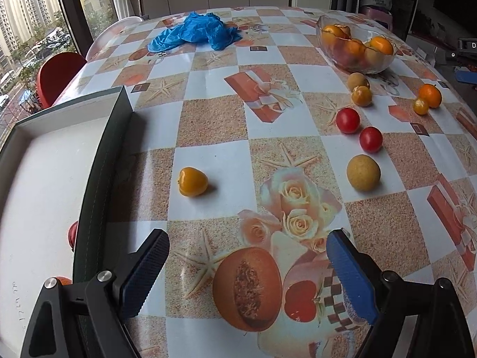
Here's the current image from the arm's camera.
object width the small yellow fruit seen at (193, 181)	0.021 meters
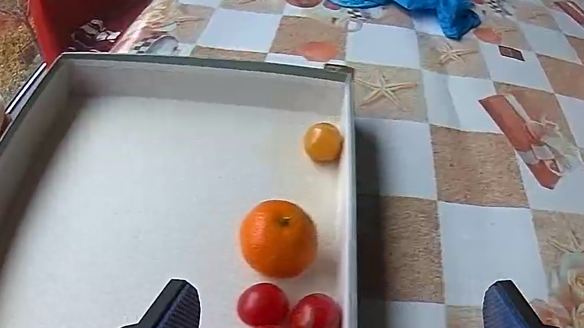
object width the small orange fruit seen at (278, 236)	0.036 meters
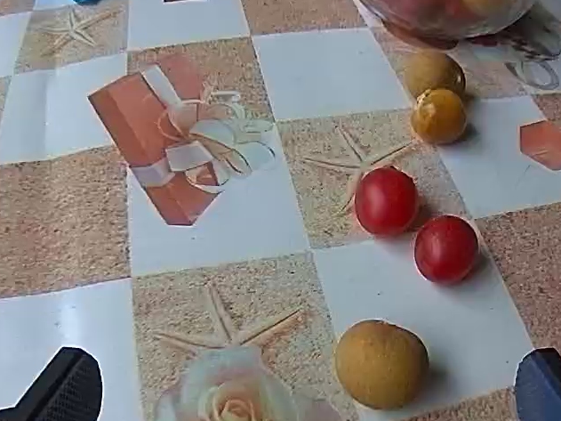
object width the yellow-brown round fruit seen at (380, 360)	0.027 meters
